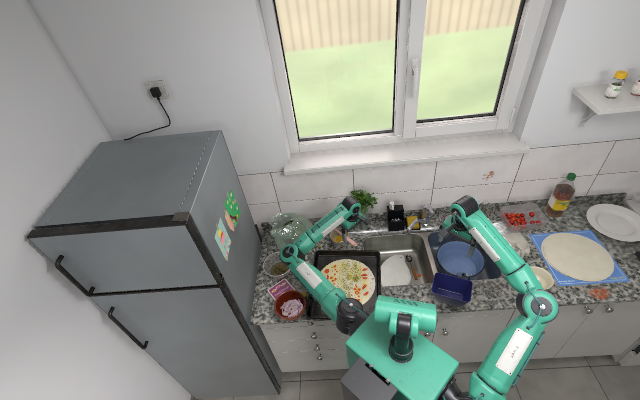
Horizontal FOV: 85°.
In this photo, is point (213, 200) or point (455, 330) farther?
point (455, 330)

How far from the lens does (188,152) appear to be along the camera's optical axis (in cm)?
142.5

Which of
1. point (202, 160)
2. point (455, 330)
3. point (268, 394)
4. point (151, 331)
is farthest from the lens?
point (268, 394)

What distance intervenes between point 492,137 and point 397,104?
53.0cm

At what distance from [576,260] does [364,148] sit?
1178 millimetres

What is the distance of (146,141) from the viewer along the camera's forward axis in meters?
1.526

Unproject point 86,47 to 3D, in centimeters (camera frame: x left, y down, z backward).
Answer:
(92.9, -60.7, -139.3)

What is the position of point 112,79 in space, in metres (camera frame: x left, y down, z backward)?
(0.879, -0.511, -1.484)

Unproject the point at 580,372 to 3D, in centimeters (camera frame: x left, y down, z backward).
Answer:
(-161.5, 106.9, -217.1)

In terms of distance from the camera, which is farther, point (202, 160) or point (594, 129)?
point (594, 129)

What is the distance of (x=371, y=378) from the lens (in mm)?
1061

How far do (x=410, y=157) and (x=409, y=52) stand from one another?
48.5cm

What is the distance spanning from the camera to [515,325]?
1.087m

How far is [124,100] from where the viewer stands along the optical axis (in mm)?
1550

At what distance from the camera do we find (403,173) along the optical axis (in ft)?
6.044

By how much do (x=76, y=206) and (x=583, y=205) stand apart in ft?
8.084

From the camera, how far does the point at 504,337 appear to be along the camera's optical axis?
1.091 metres

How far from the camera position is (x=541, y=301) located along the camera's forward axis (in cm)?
106.1

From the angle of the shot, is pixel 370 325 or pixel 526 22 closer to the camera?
pixel 370 325

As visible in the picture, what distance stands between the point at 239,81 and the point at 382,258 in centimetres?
123.9

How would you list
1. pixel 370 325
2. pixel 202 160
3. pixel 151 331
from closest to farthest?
pixel 370 325 → pixel 202 160 → pixel 151 331

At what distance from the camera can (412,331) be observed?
1008mm

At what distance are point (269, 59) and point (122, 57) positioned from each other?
1.940ft
